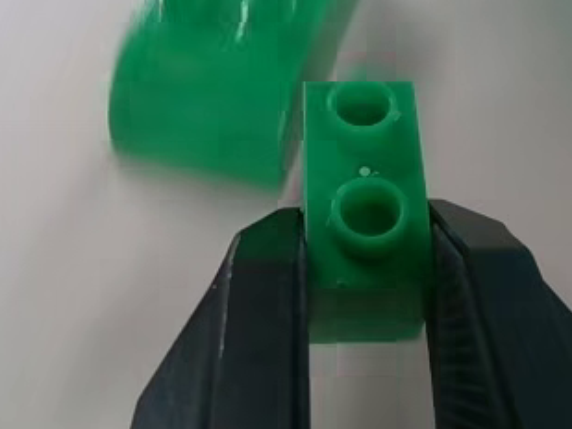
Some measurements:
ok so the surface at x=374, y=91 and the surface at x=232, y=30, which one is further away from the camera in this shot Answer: the surface at x=232, y=30
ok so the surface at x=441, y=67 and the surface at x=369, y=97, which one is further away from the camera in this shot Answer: the surface at x=441, y=67
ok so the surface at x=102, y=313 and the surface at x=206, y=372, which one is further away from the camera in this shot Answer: the surface at x=102, y=313
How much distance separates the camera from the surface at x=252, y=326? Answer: 2.8 inches
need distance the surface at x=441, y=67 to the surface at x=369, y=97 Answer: 1.7 inches
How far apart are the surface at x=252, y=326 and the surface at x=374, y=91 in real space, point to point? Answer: 1.8 inches
